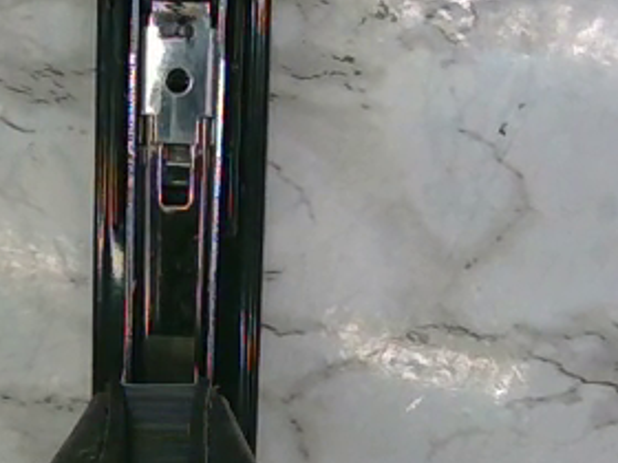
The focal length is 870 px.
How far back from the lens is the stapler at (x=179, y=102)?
Approximately 147 millimeters
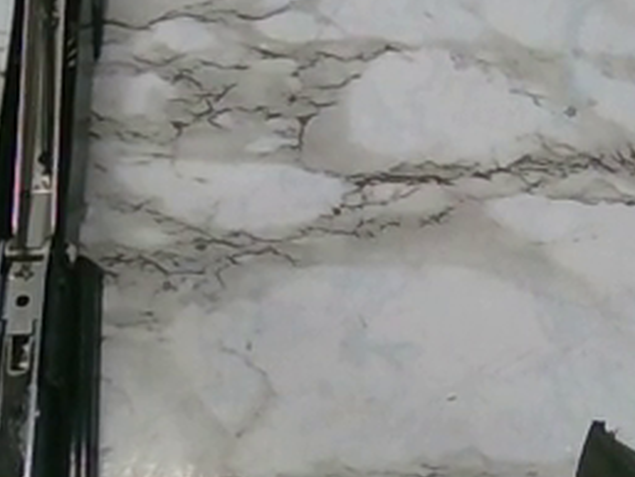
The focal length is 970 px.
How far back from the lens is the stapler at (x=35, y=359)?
Approximately 273 millimeters
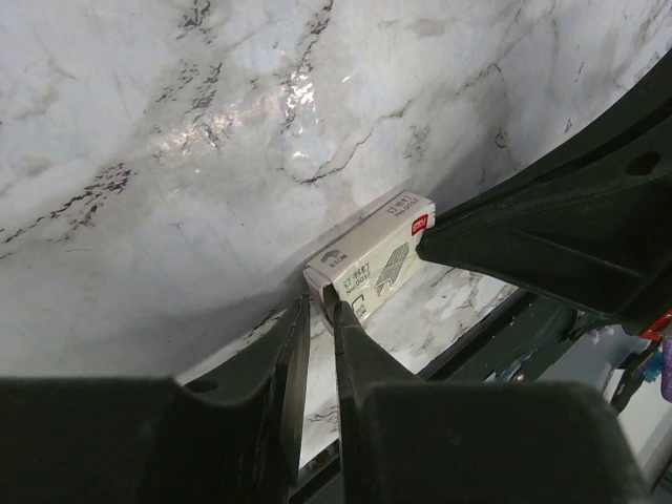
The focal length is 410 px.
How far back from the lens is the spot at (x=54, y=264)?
Approximately 101 millimeters
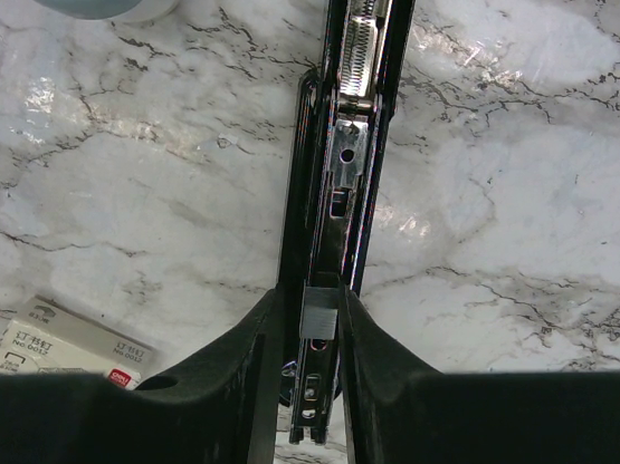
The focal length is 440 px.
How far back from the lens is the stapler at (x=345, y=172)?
Approximately 139 millimeters
